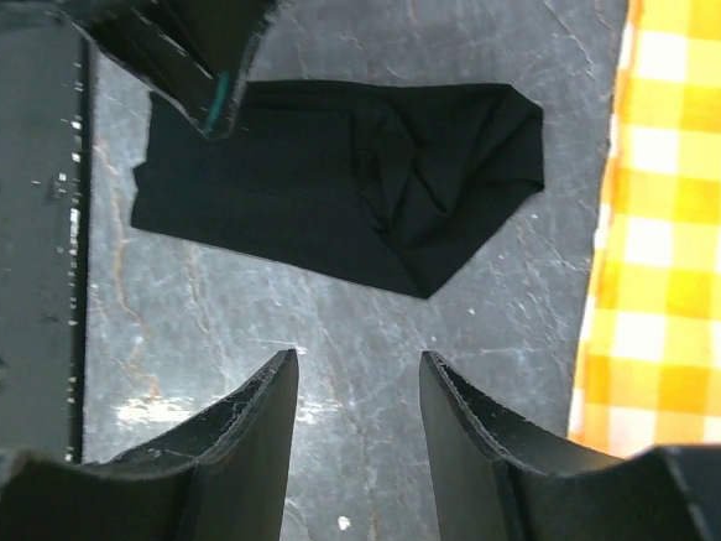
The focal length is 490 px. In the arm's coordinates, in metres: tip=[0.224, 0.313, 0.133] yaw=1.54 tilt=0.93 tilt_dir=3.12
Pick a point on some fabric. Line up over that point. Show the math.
Fabric: at (376, 186)
Spot straight below the gripper: (363, 349)
Offset right in the image ~ 0.008 m
Offset up in the image ~ 0.089 m
Image right, in the arm's axes = (cos(yaw), sin(yaw)) = (cos(1.54), sin(1.54)) = (0.031, 1.000)
Image up, in the arm's axes = (-sin(yaw), cos(yaw)) = (-1.000, 0.031)
Move = offset right * image right + offset up * image up = 0.008 * (0.031, 1.000) + 0.089 * (-1.000, 0.031) = (-0.089, 0.011) m
New position = tip + move = (0.224, 0.313) + (-0.089, 0.011) = (0.135, 0.324) m
Distance to move = sqrt((-0.089)**2 + 0.011**2) = 0.090 m
Lined up to begin with (within 0.02 m)? 0.090 >= 0.02, so no
